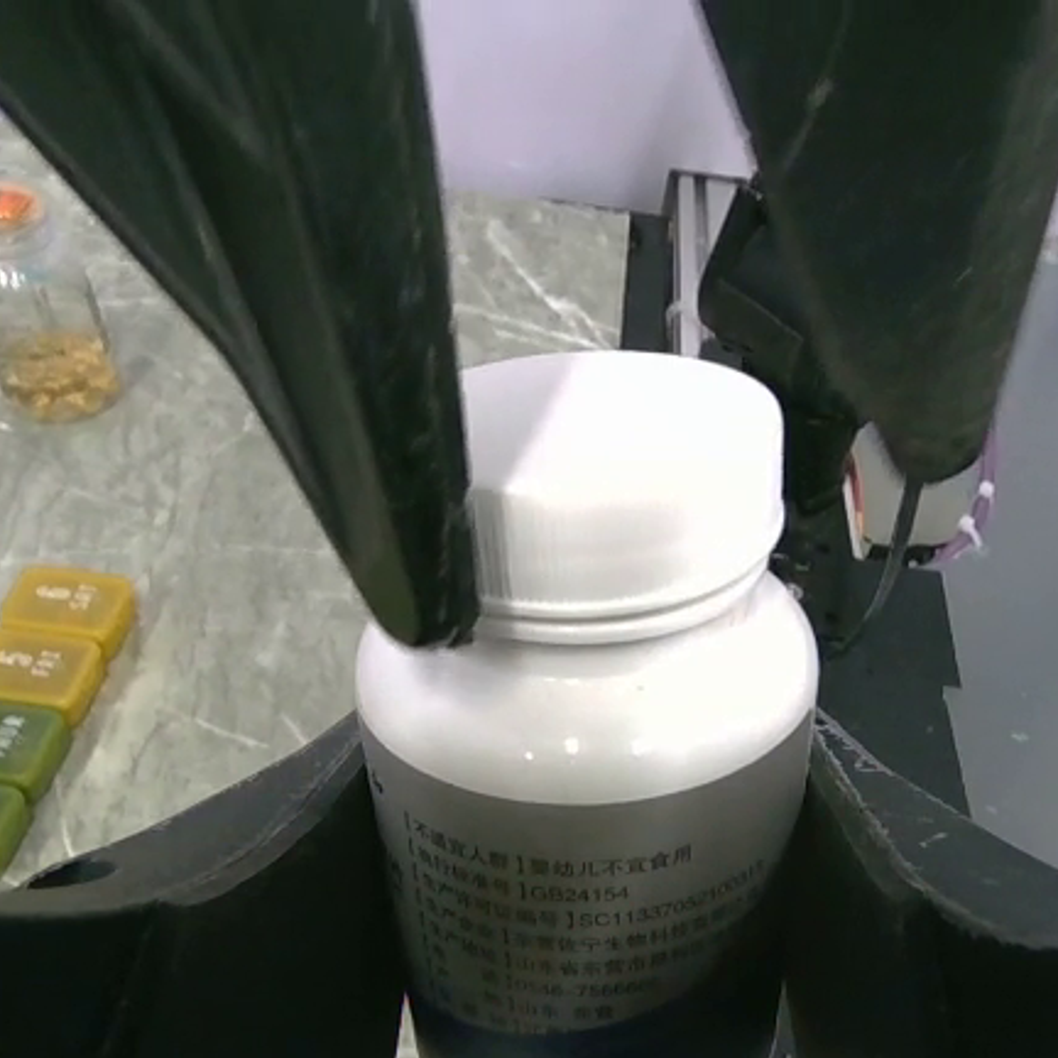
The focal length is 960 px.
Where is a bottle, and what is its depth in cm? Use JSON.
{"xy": [591, 770], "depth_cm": 8.4}
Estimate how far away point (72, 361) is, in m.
0.421
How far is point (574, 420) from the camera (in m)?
0.091
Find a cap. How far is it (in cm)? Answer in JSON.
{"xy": [625, 466], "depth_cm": 8.3}
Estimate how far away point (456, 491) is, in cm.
7.0
